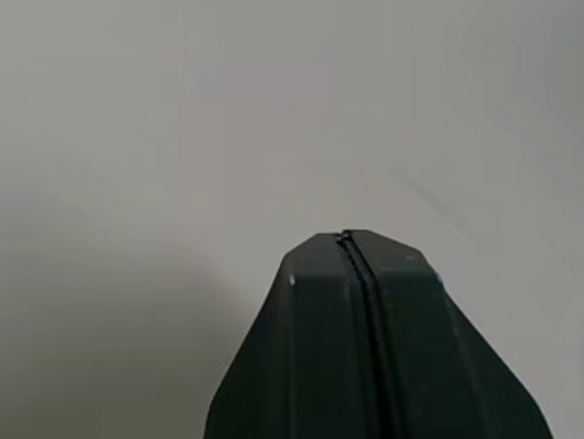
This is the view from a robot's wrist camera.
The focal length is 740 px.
- What distance separates the surface at (412,165) from the surface at (364,284)?
- The distance from the surface at (412,165) to the surface at (364,284) is 5.3 inches.
- Which one is less deep in the scene, the surface at (434,315) or the surface at (412,165)?
- Between the surface at (434,315) and the surface at (412,165), the one that comes first in depth is the surface at (434,315).
- In this photo, does the surface at (447,315) lie less than 1.8 inches from the point the shot was taken from? (yes/no)
- No
- the depth at the surface at (495,362)?
- From the lens, the surface at (495,362) is about 2.7 inches away.
- How far is it from the surface at (531,410) over to the surface at (447,315)?
- The distance of the surface at (531,410) from the surface at (447,315) is about 0.4 inches.
- In the actual world, the surface at (434,315) is how far from the surface at (494,421)?
- Measured in 3D, the distance from the surface at (434,315) to the surface at (494,421) is 0.5 inches.
- How far away from the viewer does the surface at (364,284) sit?
- The z-distance from the camera to the surface at (364,284) is 2.9 inches.
